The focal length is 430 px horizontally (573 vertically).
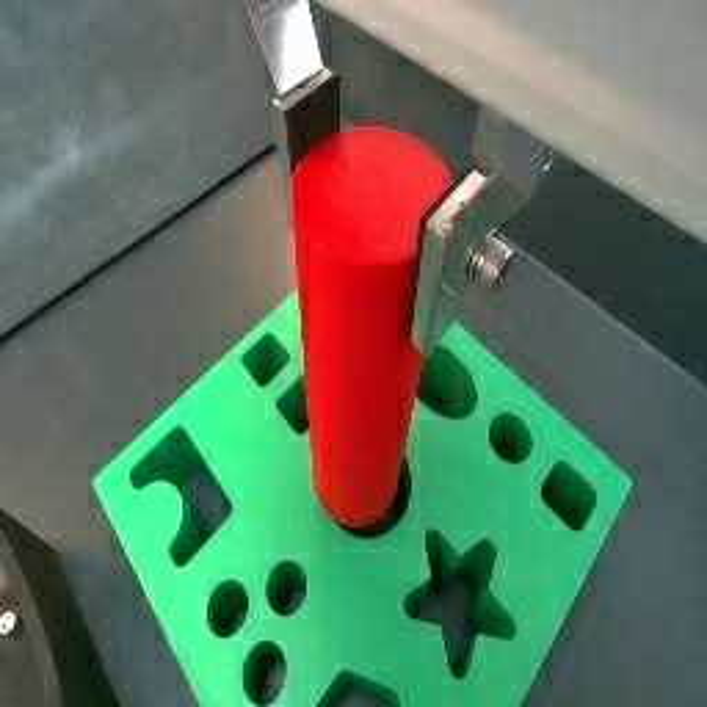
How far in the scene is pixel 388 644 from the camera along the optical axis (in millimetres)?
212

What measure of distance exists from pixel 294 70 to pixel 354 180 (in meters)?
0.03

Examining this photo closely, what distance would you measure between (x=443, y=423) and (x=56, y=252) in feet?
1.16

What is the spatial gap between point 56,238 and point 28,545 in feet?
0.73

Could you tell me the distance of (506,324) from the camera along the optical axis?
36.4 centimetres

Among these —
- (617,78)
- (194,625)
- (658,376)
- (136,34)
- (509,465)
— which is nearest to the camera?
(617,78)

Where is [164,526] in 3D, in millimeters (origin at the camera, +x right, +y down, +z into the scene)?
(-103, 73, 242)

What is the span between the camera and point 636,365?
0.34 meters

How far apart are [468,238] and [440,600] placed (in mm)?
211

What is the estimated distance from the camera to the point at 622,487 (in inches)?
9.61

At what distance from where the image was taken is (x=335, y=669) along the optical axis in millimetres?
208

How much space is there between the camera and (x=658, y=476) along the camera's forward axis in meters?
0.30

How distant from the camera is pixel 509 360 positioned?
34.7 cm

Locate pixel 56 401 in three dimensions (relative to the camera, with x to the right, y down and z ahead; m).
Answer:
(-0.228, 0.029, 0.337)

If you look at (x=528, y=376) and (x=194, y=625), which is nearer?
(x=194, y=625)

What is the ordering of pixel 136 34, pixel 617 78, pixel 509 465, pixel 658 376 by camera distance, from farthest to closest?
pixel 136 34
pixel 658 376
pixel 509 465
pixel 617 78

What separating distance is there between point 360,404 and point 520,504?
139 millimetres

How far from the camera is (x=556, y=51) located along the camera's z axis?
0.07 metres

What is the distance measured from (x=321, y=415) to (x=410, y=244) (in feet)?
0.23

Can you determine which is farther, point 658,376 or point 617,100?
point 658,376

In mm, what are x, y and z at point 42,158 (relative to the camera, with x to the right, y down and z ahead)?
(-271, -131, 382)

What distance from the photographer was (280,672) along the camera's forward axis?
243 mm

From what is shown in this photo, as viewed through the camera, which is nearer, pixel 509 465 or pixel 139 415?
pixel 509 465
